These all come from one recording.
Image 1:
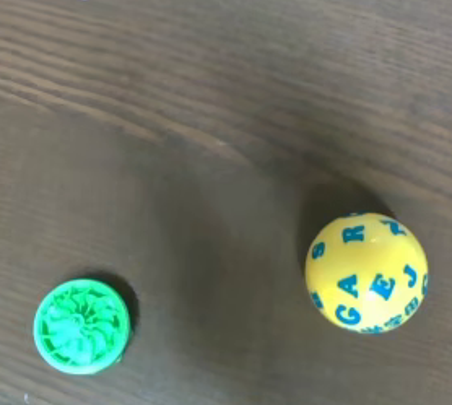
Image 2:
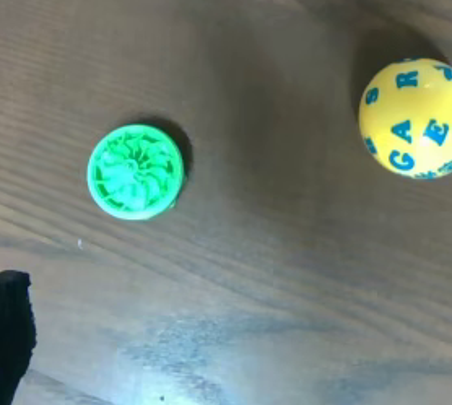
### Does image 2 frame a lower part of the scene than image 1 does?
yes

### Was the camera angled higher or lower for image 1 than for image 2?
higher

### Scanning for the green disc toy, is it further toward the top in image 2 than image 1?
yes

